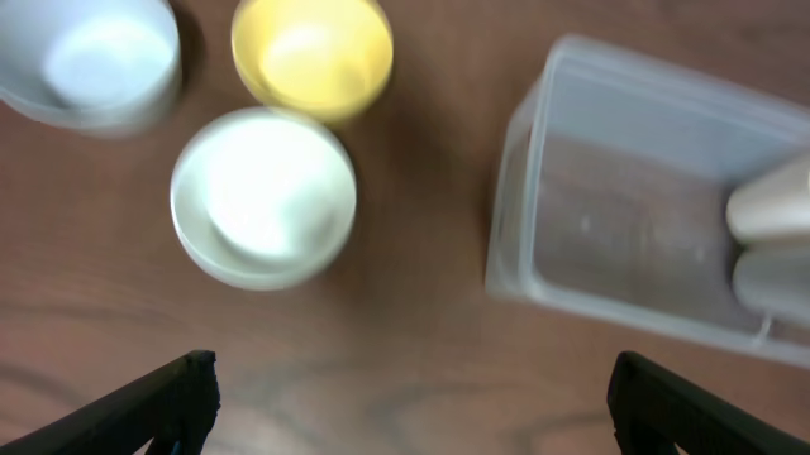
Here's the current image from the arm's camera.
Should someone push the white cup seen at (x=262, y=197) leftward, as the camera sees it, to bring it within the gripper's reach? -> No.
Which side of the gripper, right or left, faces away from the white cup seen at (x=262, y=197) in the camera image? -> Right.
